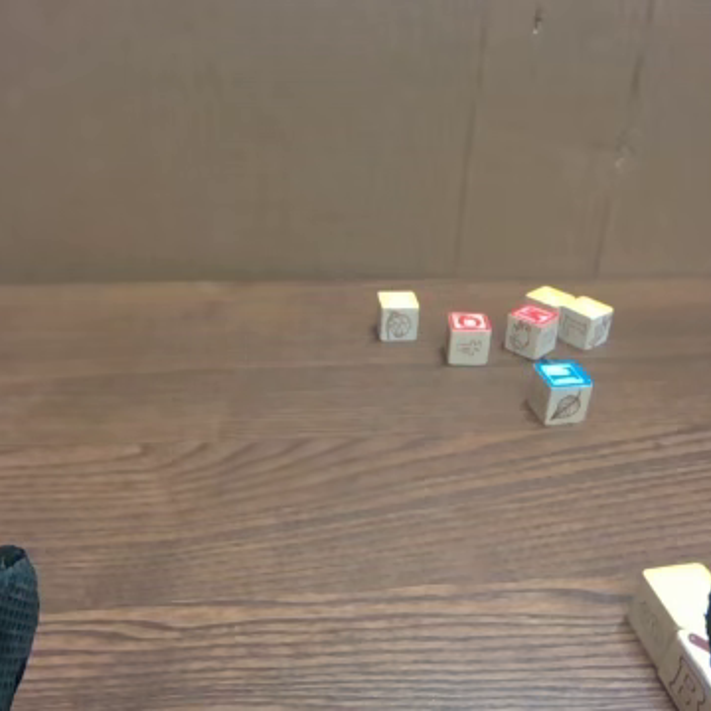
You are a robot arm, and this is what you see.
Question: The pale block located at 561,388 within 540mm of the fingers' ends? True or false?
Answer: true

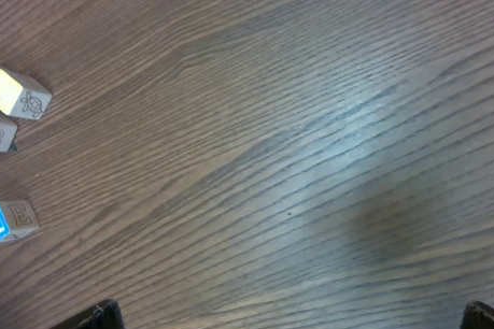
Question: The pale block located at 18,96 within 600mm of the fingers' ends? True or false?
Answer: true

